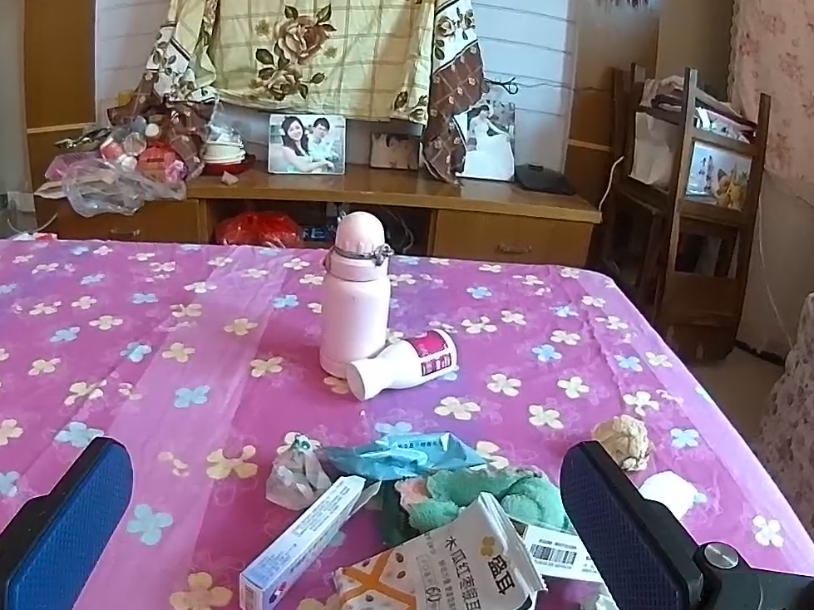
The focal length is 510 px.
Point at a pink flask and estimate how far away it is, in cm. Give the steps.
Pixel: (355, 290)
Endpoints: (353, 359), (359, 211)
Apparent size = sqrt((359 - 353)**2 + (359 - 211)**2) = 148 px
True size ~ 14.7 cm
Depth = focal length * true size / apparent size = 510 * 14.7 / 148 = 50.7 cm
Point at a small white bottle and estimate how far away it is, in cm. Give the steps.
Pixel: (411, 361)
Endpoints: (348, 383), (456, 346)
Apparent size = sqrt((456 - 348)**2 + (383 - 346)**2) = 114 px
True size ~ 11.7 cm
Depth = focal length * true size / apparent size = 510 * 11.7 / 114 = 52.3 cm
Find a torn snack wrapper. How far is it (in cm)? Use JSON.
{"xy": [466, 575], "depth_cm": 25.0}
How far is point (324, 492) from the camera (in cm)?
32.7
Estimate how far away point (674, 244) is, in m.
1.299
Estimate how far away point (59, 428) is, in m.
0.420
